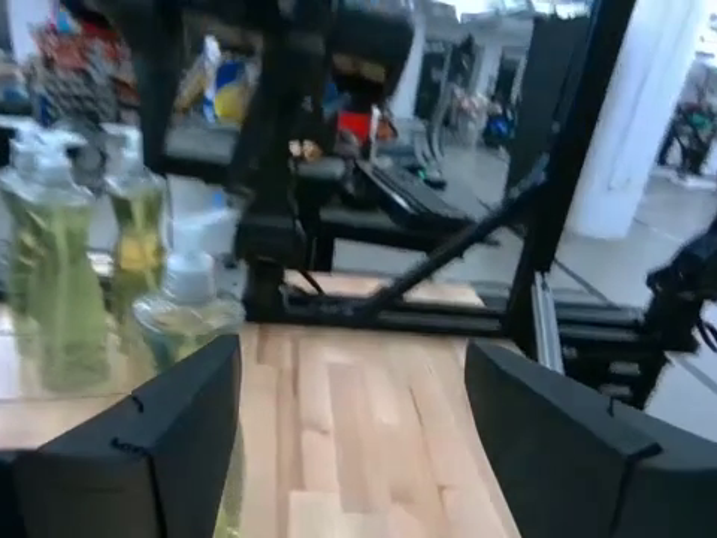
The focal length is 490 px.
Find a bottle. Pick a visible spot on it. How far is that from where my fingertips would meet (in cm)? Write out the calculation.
Where the fingertips would meet: pixel (359, 358), depth ≈ 11.0 cm
Bottle: pixel (66, 301), depth ≈ 47.4 cm
Ahead = object depth − fingertip depth = 47.4 − 11.0 = 36.4 cm
Right of the fingertips ≈ -25.5 cm
Down from the fingertips ≈ 0.8 cm
Total distance = √(ahead² + right² + down²) = √(36.4² + (-25.5)² + 0.8²) = 44.5 cm
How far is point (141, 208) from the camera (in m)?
0.494
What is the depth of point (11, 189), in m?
0.457
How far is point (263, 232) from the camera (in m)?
0.596
